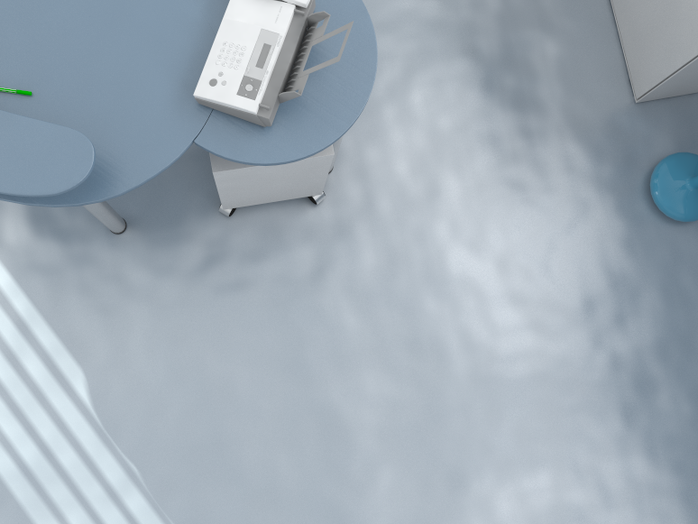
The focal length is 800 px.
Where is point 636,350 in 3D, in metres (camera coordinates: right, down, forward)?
(1.04, 0.32, 2.93)

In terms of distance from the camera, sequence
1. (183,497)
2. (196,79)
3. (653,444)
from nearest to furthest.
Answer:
(196,79), (183,497), (653,444)

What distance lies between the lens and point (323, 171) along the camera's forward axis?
97.6 inches

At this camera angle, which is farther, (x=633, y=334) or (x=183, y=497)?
(x=633, y=334)

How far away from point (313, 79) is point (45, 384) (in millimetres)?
1419

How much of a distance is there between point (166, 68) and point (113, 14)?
0.21 metres

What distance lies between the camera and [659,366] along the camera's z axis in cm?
293

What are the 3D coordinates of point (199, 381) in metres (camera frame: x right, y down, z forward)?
(-0.52, 0.42, 2.76)

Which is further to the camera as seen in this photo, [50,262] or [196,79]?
[50,262]

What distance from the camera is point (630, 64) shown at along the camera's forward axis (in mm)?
3036

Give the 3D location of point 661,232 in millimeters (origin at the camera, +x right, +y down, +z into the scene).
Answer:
(1162, -111, 3000)

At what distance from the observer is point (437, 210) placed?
2925 millimetres

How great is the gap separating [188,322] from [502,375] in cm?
113

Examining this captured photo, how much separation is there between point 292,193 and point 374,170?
366 mm

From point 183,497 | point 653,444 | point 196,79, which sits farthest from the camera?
point 653,444

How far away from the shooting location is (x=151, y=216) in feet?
9.25

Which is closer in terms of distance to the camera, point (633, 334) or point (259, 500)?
point (259, 500)

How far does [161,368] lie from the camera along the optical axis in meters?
2.75

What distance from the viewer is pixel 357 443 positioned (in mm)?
2786

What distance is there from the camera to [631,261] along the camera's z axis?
2.97m

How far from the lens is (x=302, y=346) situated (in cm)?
281

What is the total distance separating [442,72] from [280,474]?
1574 mm

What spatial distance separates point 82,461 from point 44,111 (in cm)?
124
